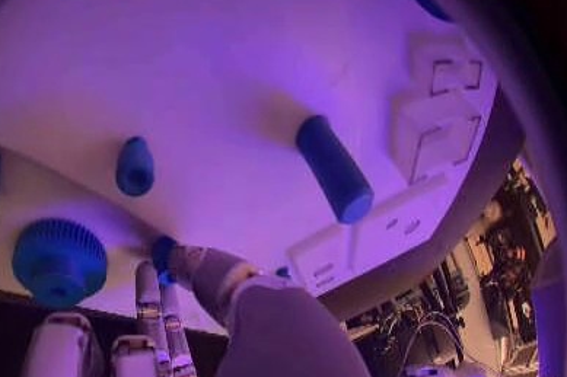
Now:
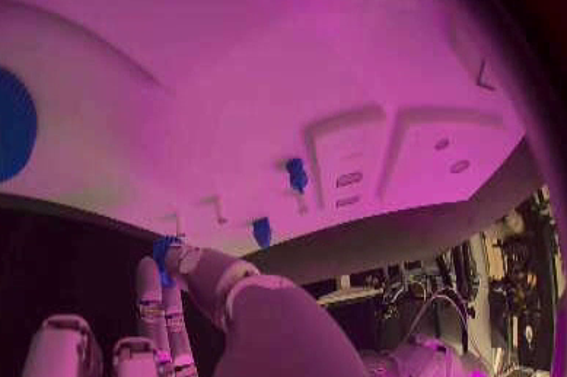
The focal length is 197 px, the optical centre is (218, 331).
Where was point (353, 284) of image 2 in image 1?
[350, 327]
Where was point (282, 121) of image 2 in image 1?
[270, 250]
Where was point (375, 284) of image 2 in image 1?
[370, 322]
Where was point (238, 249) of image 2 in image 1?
hidden
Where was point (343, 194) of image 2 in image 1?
[321, 278]
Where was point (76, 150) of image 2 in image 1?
[126, 282]
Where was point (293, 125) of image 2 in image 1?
[278, 250]
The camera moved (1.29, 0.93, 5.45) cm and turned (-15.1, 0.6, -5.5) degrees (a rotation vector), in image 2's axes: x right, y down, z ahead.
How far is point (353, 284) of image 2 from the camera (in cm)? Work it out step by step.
Match in image 1: (350, 327)
Lens distortion: too large to triangulate
Depth by eye ≈ 140.9 cm
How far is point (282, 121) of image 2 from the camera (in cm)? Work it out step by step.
Match in image 1: (270, 250)
Lens distortion: too large to triangulate
Depth by eye ≈ 8.9 cm
